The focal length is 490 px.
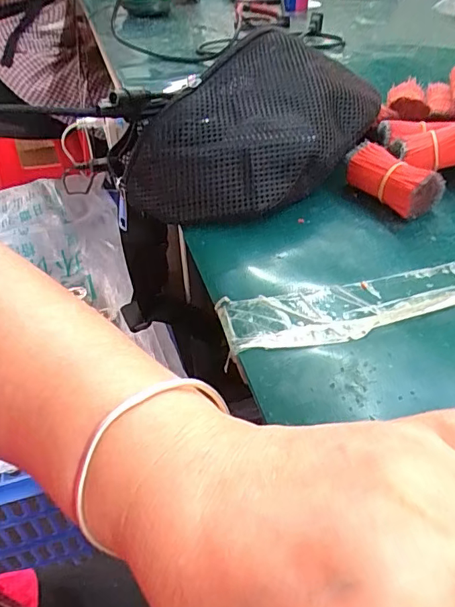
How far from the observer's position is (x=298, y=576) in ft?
0.390

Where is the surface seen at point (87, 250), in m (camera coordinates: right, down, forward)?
(-0.230, -0.086, 0.802)

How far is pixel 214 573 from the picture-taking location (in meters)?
0.131

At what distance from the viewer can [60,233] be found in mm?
827

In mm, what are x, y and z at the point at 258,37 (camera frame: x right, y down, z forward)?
(25, -220, 404)

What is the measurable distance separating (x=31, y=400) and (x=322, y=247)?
229 millimetres

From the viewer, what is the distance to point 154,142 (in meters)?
0.348

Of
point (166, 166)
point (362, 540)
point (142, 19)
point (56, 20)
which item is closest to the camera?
point (362, 540)

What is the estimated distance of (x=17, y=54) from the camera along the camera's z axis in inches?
39.76

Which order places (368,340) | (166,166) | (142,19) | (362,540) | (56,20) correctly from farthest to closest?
(56,20), (142,19), (166,166), (368,340), (362,540)

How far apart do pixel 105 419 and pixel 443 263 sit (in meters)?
0.258

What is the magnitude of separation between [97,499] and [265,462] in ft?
0.191

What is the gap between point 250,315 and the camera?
0.295 m

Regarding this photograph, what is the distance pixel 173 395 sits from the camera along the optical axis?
0.600 feet

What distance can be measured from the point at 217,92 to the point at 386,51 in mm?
442

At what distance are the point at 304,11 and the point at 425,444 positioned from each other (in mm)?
954

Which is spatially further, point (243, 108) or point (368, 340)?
point (243, 108)

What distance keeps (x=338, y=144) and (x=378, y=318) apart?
0.160 metres

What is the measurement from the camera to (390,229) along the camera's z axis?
36.1 cm

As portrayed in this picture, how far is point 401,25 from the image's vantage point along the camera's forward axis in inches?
42.35

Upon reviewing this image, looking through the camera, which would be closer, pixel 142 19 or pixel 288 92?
pixel 288 92

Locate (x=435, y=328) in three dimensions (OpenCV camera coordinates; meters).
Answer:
(0.121, 0.014, 0.283)

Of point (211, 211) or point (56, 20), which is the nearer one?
point (211, 211)
